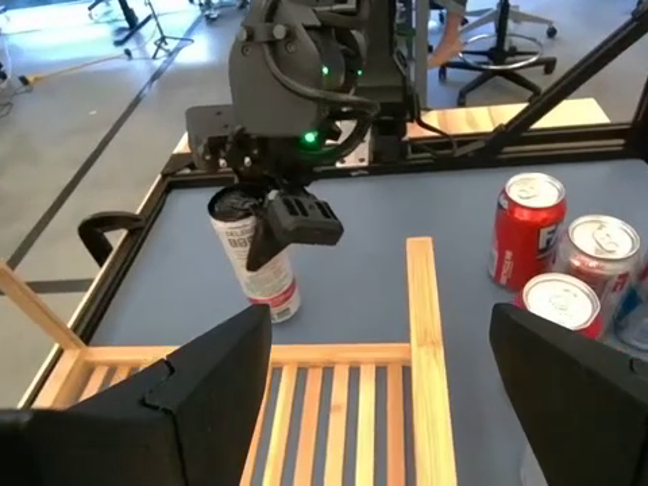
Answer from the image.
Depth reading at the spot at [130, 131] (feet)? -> 9.4 feet.
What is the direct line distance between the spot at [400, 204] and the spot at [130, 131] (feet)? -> 8.9 feet.
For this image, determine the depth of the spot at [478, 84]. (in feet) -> 8.7 feet.
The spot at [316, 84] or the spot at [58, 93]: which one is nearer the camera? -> The spot at [316, 84].
